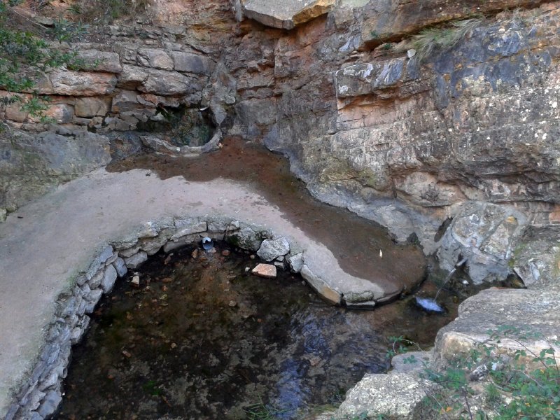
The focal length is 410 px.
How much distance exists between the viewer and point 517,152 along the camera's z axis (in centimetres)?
488

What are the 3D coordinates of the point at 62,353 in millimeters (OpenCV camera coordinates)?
(-2340, 1549, 4441)

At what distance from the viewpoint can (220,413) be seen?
3.96 meters

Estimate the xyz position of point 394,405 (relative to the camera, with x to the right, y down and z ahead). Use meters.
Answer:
(0.79, 1.35, 2.85)

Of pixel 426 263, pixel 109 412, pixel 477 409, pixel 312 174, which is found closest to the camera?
pixel 477 409

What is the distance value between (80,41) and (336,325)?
273 inches

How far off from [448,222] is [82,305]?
4.96 m

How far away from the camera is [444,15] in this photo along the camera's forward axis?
5449 mm

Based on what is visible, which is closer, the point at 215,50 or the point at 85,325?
the point at 85,325

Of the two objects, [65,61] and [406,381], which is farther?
[65,61]

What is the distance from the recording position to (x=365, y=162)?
21.8 feet

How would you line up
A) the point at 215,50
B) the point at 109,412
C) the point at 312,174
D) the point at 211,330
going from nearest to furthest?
the point at 109,412 < the point at 211,330 < the point at 312,174 < the point at 215,50

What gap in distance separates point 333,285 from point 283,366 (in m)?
1.33

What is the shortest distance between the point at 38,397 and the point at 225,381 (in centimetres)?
177

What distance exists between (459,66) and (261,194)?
3577 millimetres

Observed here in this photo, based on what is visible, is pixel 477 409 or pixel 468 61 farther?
pixel 468 61

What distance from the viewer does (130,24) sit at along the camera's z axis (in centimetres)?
844

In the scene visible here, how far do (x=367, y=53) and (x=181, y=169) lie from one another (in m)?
3.85

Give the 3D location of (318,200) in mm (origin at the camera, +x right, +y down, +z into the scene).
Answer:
(672, -164, 7137)

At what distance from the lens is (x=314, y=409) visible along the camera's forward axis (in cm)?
387

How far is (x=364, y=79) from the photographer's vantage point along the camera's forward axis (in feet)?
20.9

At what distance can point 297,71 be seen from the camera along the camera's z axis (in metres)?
7.89

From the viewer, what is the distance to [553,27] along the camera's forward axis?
4.56 m
